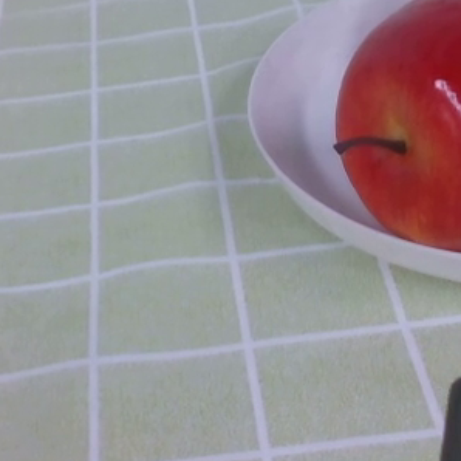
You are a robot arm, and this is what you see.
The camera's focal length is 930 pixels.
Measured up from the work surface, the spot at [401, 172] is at 0.043m.
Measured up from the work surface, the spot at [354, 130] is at 0.046m.
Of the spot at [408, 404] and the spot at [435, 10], the spot at [435, 10] is higher.
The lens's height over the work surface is 0.216m.
